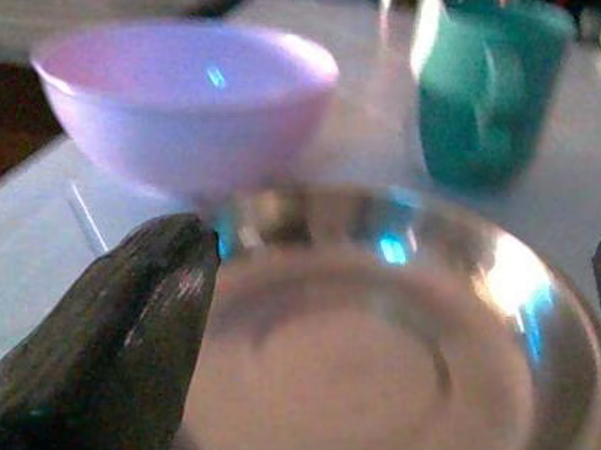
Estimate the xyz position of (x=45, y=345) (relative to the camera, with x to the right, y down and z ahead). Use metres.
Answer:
(-0.027, 0.013, 0.065)

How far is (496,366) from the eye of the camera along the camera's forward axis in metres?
0.212

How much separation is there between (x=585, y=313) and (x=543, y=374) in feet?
0.087

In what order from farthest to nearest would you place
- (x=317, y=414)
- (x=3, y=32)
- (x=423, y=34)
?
(x=3, y=32)
(x=423, y=34)
(x=317, y=414)

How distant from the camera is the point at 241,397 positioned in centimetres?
19.8

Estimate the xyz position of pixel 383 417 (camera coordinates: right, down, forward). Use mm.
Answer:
(27, 63, 195)

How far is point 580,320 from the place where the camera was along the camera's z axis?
0.205 metres

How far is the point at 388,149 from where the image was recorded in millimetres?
378

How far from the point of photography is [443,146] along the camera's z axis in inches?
12.42

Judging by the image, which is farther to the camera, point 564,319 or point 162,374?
point 564,319

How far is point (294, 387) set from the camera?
0.668ft

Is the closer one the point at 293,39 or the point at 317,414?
the point at 317,414

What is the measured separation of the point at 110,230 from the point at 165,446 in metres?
0.207

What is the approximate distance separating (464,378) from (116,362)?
0.553 ft

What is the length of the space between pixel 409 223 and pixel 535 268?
57 mm

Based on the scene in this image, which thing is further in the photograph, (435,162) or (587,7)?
(587,7)

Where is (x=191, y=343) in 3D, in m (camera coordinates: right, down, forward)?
(-0.016, 0.017, 0.088)

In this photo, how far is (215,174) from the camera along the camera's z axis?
0.272 meters

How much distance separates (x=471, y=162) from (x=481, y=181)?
0.051 ft

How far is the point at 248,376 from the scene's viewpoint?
0.674ft

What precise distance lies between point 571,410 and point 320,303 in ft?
0.325

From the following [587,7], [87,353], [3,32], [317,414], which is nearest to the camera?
[87,353]

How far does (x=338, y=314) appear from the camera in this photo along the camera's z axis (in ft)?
0.766
